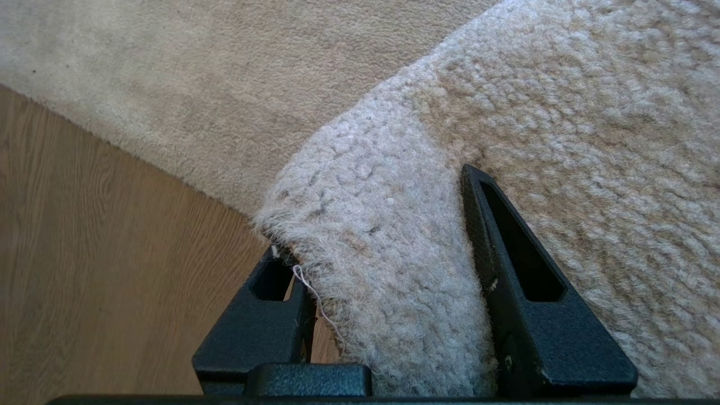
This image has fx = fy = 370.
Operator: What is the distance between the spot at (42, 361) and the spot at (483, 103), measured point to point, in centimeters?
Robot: 57.7 centimeters
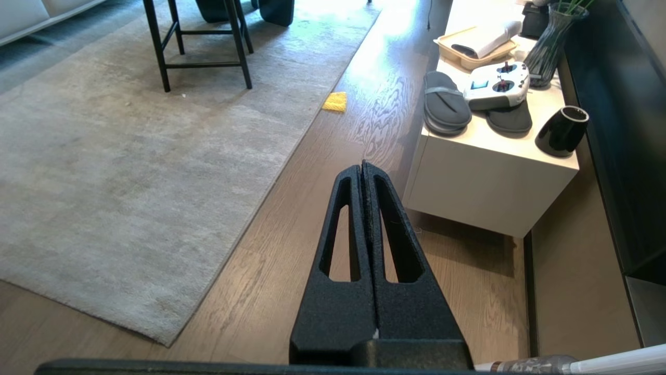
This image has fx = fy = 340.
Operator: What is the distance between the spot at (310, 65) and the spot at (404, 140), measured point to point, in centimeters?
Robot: 74.5 centimeters
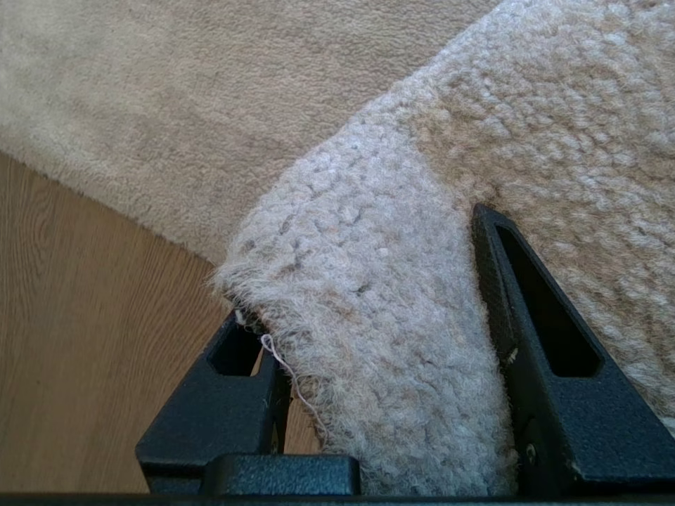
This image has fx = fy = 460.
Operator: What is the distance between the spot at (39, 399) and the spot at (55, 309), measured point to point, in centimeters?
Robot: 8.8 centimeters
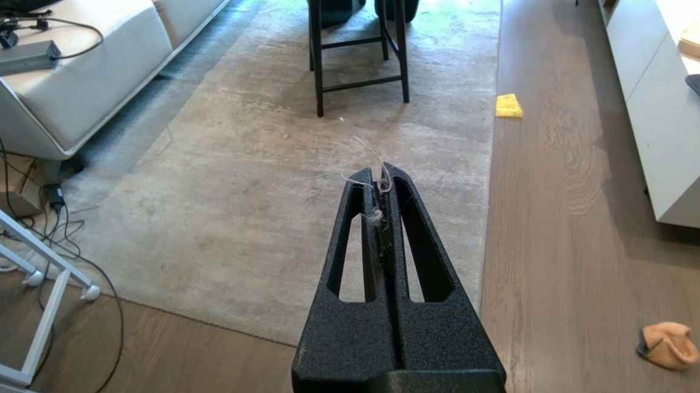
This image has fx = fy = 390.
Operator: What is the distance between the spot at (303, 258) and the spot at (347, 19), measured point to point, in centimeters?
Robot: 158.6 centimeters
